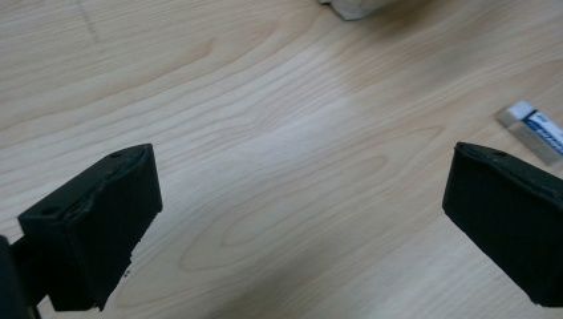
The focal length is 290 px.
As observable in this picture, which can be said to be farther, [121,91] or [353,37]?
[353,37]

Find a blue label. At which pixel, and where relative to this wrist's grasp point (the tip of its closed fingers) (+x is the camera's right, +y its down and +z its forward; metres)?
[535,125], offset (0.148, -0.027, 0.065)

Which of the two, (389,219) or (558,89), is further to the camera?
(558,89)

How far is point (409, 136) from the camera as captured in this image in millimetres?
177

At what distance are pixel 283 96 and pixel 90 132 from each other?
11.1 centimetres

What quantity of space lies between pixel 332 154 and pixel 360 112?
3.8 cm

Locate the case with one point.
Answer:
(352, 7)

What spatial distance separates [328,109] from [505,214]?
0.403 feet

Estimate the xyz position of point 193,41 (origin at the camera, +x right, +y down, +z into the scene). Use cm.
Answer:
(-5.9, -7.9, 19.4)

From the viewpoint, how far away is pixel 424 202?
158 millimetres

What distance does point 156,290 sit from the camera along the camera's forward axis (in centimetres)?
12.6

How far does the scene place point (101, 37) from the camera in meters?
0.19

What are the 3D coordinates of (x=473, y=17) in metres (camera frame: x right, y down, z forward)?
(0.163, -0.119, 0.240)

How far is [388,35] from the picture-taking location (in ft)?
0.72

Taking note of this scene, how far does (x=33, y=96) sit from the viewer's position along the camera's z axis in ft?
0.53

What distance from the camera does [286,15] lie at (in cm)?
21.7

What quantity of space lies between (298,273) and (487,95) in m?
0.18

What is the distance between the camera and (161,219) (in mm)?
140

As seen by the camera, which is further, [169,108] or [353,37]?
[353,37]
